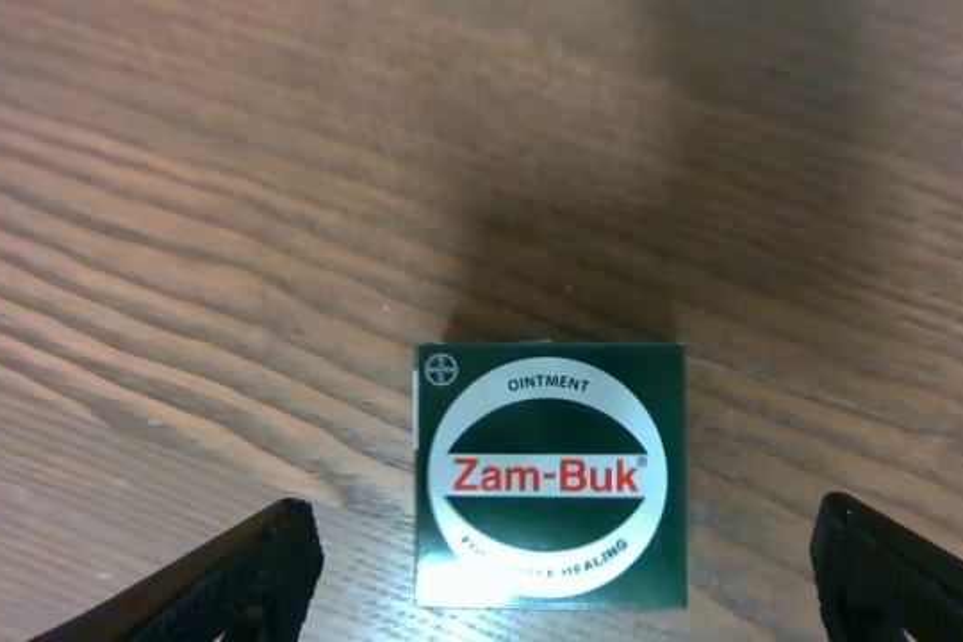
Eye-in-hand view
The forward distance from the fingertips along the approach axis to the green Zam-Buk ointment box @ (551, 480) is 3.2 cm.
